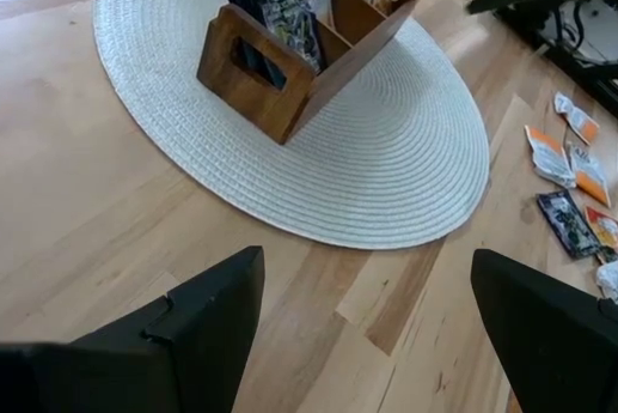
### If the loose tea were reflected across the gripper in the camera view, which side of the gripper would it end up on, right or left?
left

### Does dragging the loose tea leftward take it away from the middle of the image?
no

